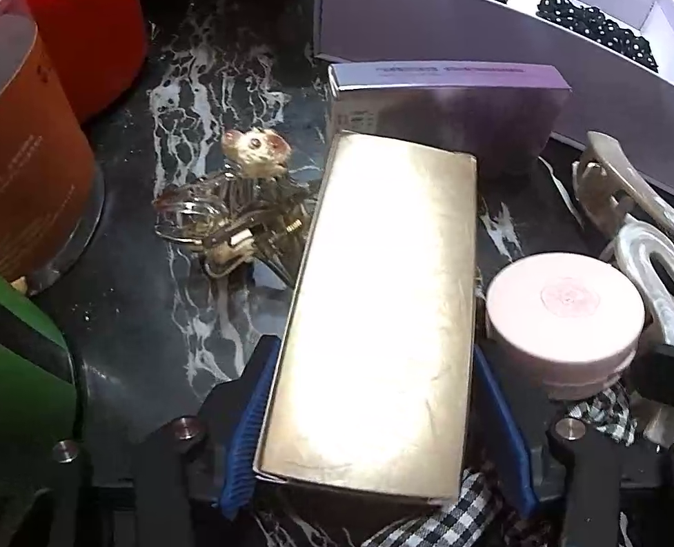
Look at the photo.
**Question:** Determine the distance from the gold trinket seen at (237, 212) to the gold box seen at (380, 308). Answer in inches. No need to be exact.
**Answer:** 2 in.

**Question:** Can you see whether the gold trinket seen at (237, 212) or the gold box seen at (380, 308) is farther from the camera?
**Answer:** The gold trinket.

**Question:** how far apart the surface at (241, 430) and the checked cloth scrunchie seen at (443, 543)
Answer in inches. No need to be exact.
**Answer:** 2 in.

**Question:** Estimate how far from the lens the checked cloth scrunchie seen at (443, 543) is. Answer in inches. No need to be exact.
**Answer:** 3 in.

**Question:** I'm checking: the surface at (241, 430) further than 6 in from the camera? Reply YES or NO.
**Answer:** NO.

